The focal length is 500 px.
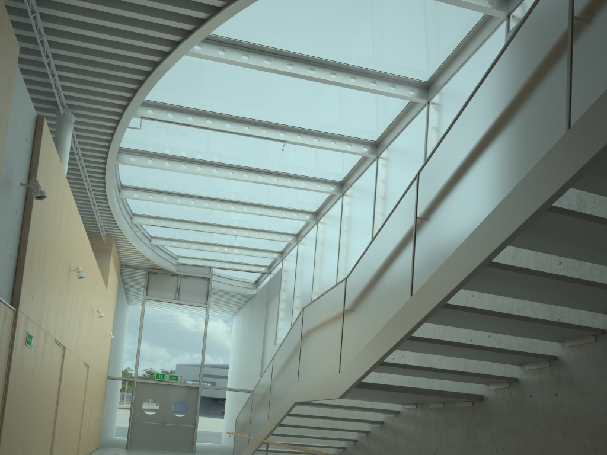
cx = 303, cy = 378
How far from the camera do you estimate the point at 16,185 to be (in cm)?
482

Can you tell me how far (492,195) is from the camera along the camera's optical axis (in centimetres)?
293

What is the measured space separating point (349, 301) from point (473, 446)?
6.71 feet

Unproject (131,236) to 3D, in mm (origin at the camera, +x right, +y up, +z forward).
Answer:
(-4327, 3570, 12699)

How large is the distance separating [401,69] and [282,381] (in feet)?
15.1

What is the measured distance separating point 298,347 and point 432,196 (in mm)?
3335

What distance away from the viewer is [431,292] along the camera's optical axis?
3.46m

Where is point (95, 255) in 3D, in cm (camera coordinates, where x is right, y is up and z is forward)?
(-523, 308, 1267)

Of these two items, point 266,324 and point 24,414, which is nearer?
point 24,414

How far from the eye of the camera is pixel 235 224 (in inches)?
514

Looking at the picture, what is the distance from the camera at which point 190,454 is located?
610 inches

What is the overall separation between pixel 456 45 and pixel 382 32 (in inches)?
39.3

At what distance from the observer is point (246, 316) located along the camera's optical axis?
658 inches

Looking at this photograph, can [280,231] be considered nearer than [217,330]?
Yes

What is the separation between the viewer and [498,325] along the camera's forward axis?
392 centimetres

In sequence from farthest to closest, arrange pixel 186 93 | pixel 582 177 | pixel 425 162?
pixel 186 93
pixel 425 162
pixel 582 177

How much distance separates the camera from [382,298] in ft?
14.0

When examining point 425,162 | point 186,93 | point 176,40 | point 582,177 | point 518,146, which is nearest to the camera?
point 582,177

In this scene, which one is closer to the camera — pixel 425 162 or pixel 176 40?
pixel 425 162

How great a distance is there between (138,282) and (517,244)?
14.4 m

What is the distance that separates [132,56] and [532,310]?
5.50m

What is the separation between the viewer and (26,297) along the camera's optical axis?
5340 millimetres

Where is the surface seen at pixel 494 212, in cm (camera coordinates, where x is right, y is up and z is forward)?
(109, 95, 287)
